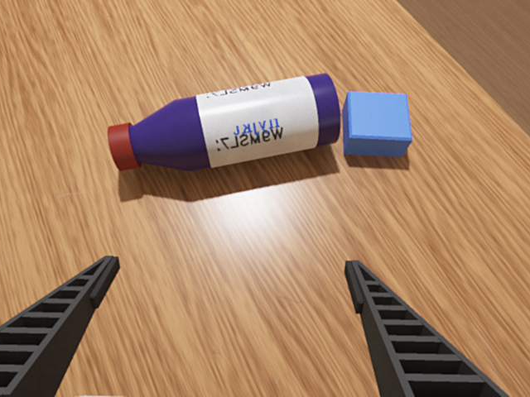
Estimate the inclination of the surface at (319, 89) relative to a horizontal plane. 3°.
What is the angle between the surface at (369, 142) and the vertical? 1°.
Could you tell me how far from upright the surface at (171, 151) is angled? 30°.
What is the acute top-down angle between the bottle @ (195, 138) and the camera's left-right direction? 13°.
